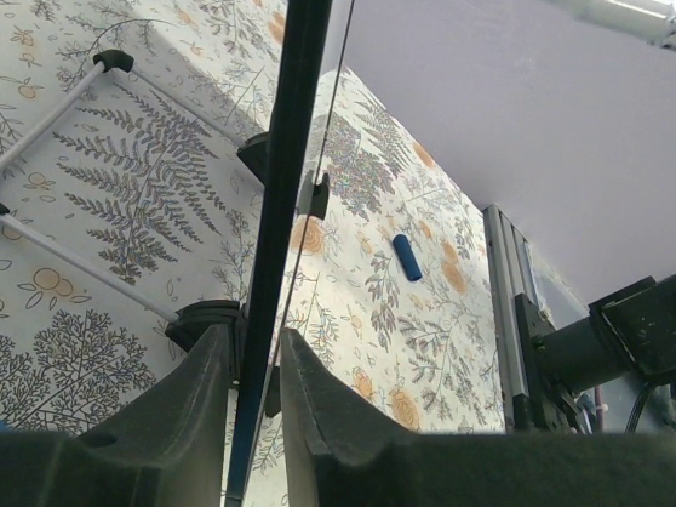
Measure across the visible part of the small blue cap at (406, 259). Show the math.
Real size ≈ 4.5 cm
Endpoints: (397, 234), (415, 281)
Size in pixels = √((415 - 397)² + (281 - 234)²) = 50 px
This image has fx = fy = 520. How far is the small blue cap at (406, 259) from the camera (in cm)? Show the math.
Distance = focal length × real size / size in pixels = 520 × 4.5 / 50 = 46.8 cm
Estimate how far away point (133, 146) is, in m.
0.30
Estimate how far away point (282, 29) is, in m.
0.58
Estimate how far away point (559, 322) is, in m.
0.68
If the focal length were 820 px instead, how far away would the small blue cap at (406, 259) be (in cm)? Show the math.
Distance = focal length × real size / size in pixels = 820 × 4.5 / 50 = 73.8 cm
